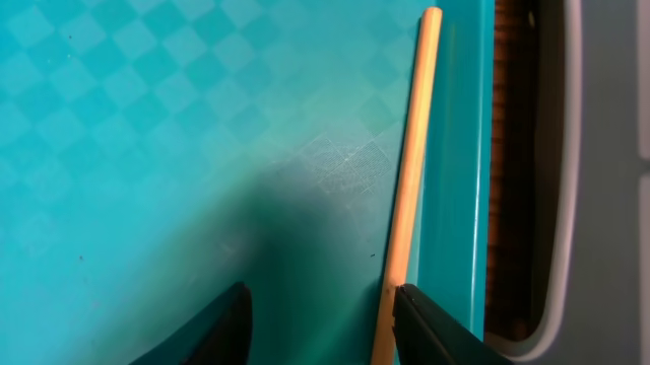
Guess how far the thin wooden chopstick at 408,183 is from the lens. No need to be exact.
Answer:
Around 11 centimeters
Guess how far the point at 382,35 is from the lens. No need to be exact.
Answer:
Around 12 centimeters
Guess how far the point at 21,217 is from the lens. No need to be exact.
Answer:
Around 11 centimeters
